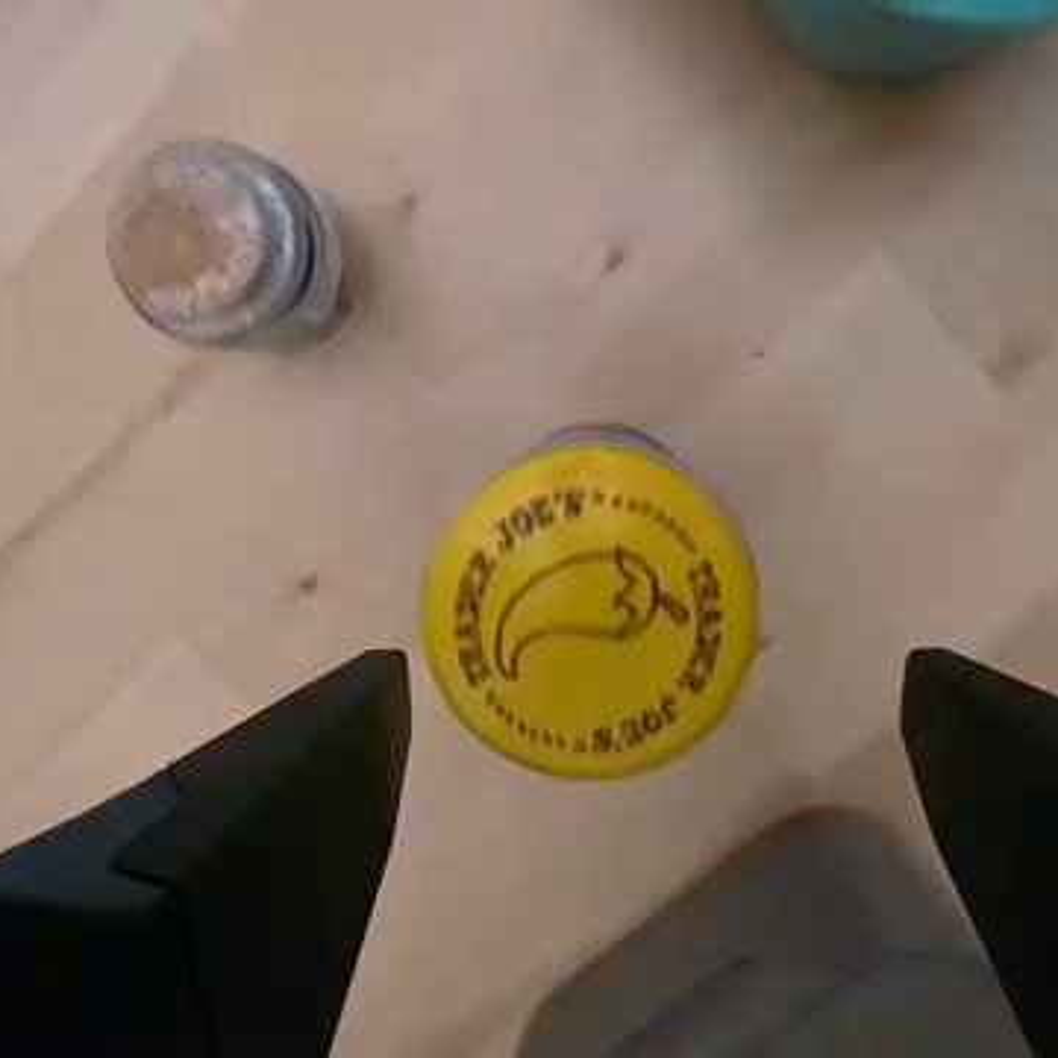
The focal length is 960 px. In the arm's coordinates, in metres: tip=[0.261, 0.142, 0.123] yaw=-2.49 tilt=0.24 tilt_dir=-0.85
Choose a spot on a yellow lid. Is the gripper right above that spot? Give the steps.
Yellow lid: pixel (589, 592)
Spot straight below the gripper: (636, 656)
Gap right in the picture ≈ -0.006 m
Gap up in the picture ≈ 0.010 m
Picture right, in the arm's axes = (cos(yaw), sin(yaw)) = (cos(-2.49), sin(-2.49)) = (-0.795, -0.606)
Picture up, in the arm's axes = (-sin(yaw), cos(yaw)) = (0.606, -0.795)
Move = gap right × picture right + gap up × picture up = -0.006 × (-0.795, -0.606) + 0.010 × (0.606, -0.795) = (0.011, -0.004) m
Goal = tip + move = (0.261, 0.142) + (0.011, -0.004) = (0.272, 0.138) m
Length of the move = √(0.011² + (-0.004)²) = 0.012 m
Lined up (within 0.02 m)? 0.012 < 0.02, so yes
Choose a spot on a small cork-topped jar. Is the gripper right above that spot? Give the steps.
Small cork-topped jar: pixel (221, 230)
Spot straight below the gripper: (636, 656)
Gap right in the picture ≈ -0.074 m
Gap up in the picture ≈ 0.071 m
Picture right, in the arm's axes = (cos(yaw), sin(yaw)) = (cos(-2.49), sin(-2.49)) = (-0.795, -0.606)
Picture up, in the arm's axes = (-sin(yaw), cos(yaw)) = (0.606, -0.795)
Move = gap right × picture right + gap up × picture up = -0.074 × (-0.795, -0.606) + 0.071 × (0.606, -0.795) = (0.102, -0.012) m
Goal = tip + move = (0.261, 0.142) + (0.102, -0.012) = (0.363, 0.130) m
Length of the move = √(0.102² + (-0.012)²) = 0.103 m
Lined up (within 0.02 m)? 0.103 ≥ 0.02, so no
